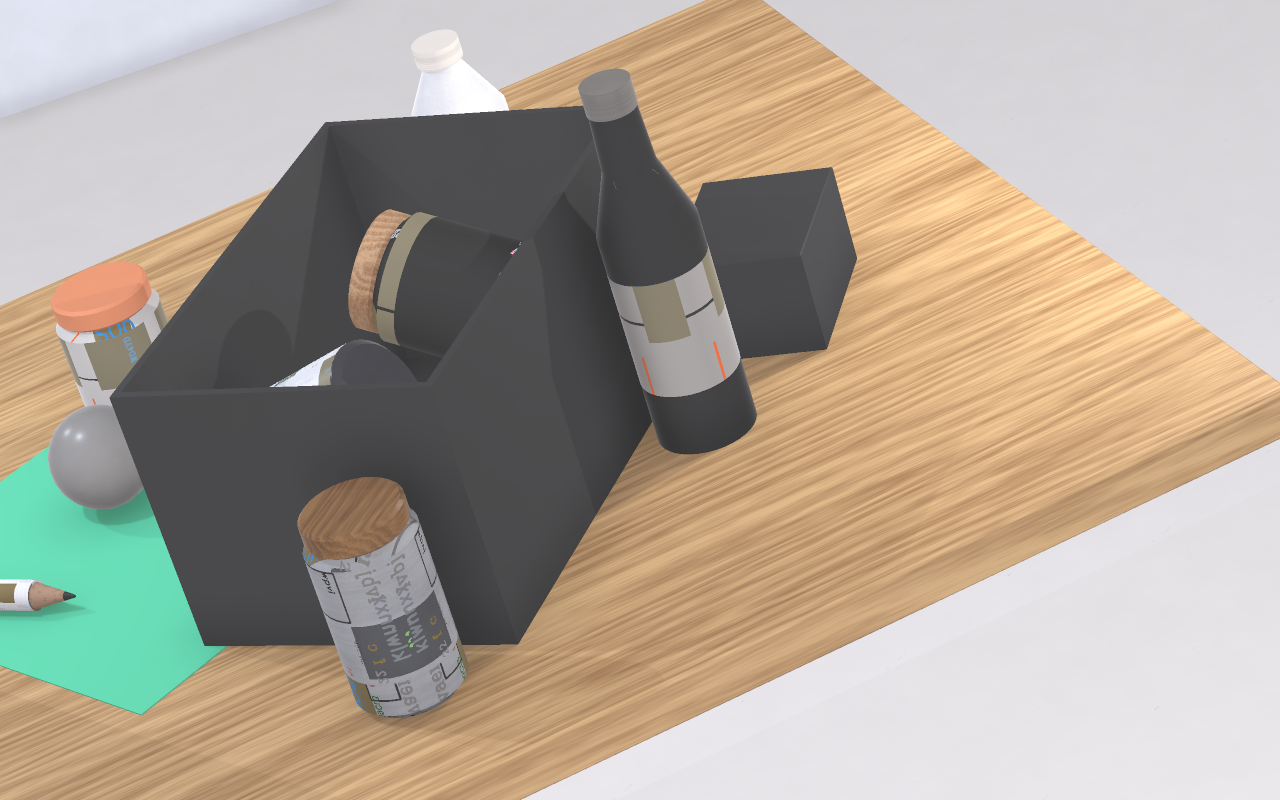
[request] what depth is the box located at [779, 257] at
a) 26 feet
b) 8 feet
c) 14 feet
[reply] b)
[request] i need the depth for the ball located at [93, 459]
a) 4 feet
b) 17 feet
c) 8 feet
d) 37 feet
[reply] c)
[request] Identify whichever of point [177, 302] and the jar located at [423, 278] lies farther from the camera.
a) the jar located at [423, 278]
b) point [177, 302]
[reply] b)
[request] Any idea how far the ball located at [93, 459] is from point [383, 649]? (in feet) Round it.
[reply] 1 foot
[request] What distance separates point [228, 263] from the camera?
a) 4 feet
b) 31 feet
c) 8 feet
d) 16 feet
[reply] c)
